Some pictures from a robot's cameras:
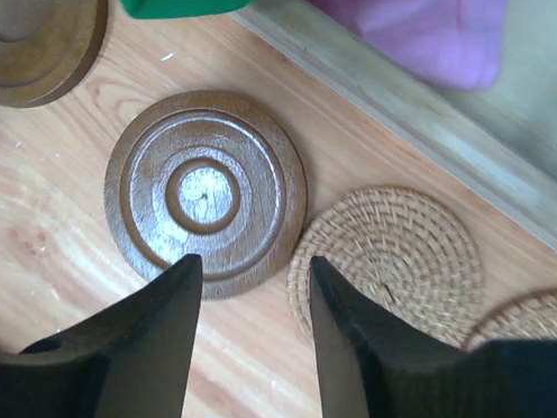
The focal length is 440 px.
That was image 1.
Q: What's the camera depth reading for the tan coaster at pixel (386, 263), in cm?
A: Approximately 22.3 centimeters
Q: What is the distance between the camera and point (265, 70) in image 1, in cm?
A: Approximately 22.7 centimeters
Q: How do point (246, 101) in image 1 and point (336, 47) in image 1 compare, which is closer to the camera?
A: Point (336, 47) in image 1
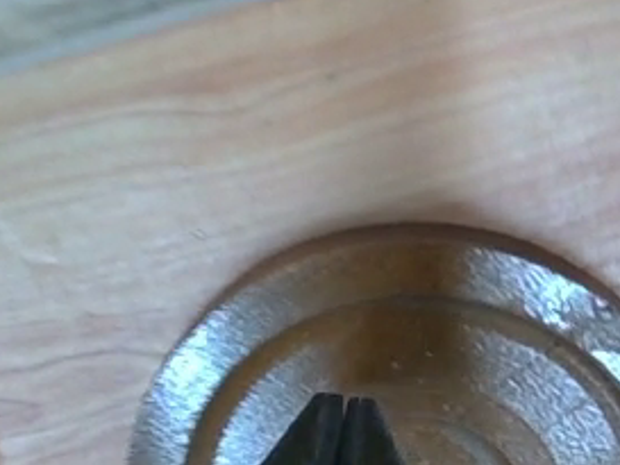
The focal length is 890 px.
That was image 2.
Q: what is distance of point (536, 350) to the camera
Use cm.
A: Approximately 15.3 centimeters
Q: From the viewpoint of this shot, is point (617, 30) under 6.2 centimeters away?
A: No
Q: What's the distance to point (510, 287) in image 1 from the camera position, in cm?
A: Approximately 22.0 centimeters
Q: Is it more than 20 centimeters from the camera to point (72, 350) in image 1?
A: No
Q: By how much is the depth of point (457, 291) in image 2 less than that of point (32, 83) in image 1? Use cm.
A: 8.4 centimeters
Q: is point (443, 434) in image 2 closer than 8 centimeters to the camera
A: No
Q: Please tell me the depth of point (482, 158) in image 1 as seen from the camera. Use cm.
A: Approximately 16.7 centimeters
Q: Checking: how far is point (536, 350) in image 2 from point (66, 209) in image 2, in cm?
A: Approximately 8.8 centimeters
